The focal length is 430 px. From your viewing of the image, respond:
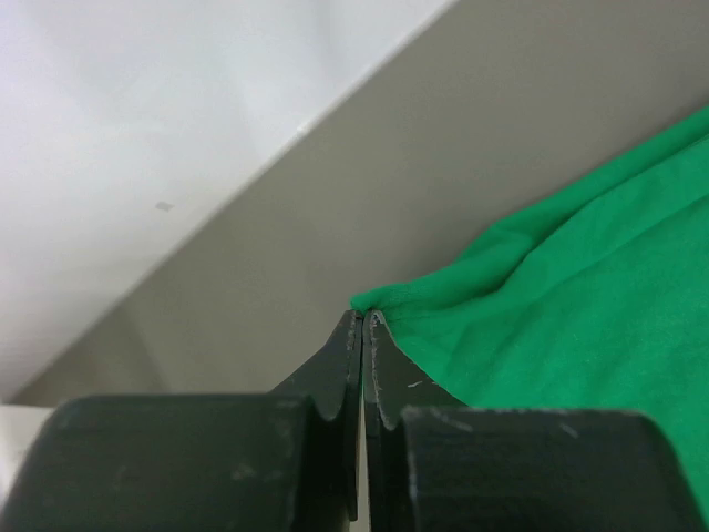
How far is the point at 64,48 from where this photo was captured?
0.511ft

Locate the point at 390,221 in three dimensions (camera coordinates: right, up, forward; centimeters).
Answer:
(1.7, 2.5, 24.1)

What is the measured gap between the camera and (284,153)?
0.271m

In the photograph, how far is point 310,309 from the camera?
0.256 meters

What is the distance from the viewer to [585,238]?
0.198 m

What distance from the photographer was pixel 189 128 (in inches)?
8.58

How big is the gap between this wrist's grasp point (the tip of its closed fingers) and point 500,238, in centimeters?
9.8

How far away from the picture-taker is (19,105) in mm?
164

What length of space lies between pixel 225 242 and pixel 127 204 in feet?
0.206

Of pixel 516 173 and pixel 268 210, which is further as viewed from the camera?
pixel 268 210

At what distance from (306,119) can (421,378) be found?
0.208 metres

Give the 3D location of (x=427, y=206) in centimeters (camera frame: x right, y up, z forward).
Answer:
(3.6, 3.2, 23.4)

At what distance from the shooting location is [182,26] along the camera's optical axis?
0.564 ft

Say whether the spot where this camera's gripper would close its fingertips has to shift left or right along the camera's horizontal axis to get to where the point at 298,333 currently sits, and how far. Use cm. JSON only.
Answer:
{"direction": "left", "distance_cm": 3.8}

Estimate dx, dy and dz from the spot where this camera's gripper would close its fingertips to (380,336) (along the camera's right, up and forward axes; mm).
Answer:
(5, 0, -32)

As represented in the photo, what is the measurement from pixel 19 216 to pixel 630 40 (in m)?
0.306

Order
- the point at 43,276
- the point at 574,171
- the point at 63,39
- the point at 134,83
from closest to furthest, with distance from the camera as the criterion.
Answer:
the point at 63,39, the point at 134,83, the point at 574,171, the point at 43,276

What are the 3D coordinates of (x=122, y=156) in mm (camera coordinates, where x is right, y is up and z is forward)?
(-117, 54, 210)

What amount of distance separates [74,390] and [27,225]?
6.60 inches

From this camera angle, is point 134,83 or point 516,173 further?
point 516,173

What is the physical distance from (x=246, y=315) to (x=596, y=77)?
0.763 feet

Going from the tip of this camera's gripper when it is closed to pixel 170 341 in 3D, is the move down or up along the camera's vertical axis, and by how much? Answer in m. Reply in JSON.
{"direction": "down", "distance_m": 0.032}

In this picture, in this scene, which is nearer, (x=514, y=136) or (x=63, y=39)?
(x=63, y=39)

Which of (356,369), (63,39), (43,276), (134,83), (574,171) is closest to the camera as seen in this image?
(356,369)

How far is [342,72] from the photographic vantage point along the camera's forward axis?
24.3cm

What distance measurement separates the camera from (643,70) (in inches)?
7.91

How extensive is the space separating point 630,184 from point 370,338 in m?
0.154
